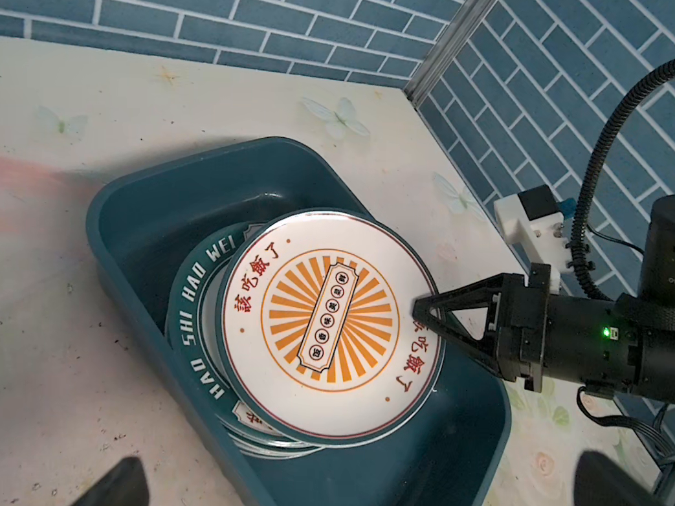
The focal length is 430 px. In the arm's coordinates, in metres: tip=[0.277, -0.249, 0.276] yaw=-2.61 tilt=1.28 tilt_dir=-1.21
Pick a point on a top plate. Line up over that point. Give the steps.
Top plate: pixel (330, 359)
Spot straight below the gripper: below the picture
Offset right in the picture: about 0.086 m
Offset up in the picture: about 0.130 m
Picture right, in the arm's axes = (cos(yaw), sin(yaw)) = (cos(-2.61), sin(-2.61)) = (-0.862, -0.507)
Picture up, in the arm's axes = (-sin(yaw), cos(yaw)) = (0.507, -0.862)
Move = offset right * picture right + offset up * picture up = 0.086 * (-0.862, -0.507) + 0.130 * (0.507, -0.862) = (-0.008, -0.156) m
New position = tip + move = (0.277, -0.249) + (-0.008, -0.156) = (0.269, -0.405) m
Distance to move = sqrt((-0.008)^2 + (-0.156)^2) = 0.156 m
Lined up before the move (within 0.02 m)? 0.156 >= 0.02, so no
